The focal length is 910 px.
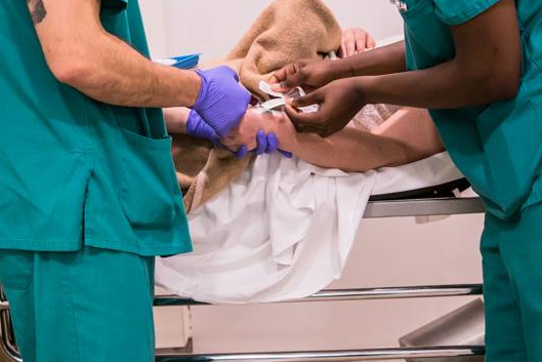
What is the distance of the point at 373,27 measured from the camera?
246cm

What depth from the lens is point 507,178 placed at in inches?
54.4

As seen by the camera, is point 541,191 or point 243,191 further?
point 243,191

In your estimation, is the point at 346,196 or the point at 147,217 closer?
the point at 147,217

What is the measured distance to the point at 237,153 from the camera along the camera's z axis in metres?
1.65

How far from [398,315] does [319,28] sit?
1109 mm

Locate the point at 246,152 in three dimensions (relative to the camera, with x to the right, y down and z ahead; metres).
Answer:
(-0.04, -0.05, 1.65)

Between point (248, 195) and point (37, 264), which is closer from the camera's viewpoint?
point (37, 264)

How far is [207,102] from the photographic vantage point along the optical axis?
1514 mm

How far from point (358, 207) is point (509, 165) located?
0.37m

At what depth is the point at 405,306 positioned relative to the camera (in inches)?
104

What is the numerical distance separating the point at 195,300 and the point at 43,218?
0.47 meters

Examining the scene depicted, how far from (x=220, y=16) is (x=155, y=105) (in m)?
1.18

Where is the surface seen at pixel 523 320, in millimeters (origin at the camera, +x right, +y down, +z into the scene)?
(390, 215, 1434)

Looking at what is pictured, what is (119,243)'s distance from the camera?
131 centimetres

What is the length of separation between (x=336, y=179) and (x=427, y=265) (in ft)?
3.25

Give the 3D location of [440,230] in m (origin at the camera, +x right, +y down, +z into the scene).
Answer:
(0.47, 0.14, 2.57)

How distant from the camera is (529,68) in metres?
1.34

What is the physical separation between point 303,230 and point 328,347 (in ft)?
3.59

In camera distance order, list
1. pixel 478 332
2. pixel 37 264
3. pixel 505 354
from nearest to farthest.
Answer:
pixel 37 264
pixel 505 354
pixel 478 332

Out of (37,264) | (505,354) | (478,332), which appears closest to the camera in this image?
(37,264)

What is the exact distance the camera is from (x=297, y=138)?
1666 millimetres

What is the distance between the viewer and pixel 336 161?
1.68m
